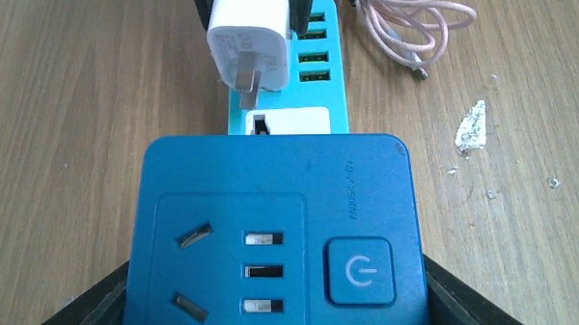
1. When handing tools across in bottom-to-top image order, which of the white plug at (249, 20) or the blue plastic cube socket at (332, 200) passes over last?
the white plug
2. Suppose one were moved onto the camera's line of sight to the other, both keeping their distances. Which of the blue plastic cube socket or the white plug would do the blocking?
the blue plastic cube socket
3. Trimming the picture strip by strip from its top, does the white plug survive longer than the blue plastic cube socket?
no
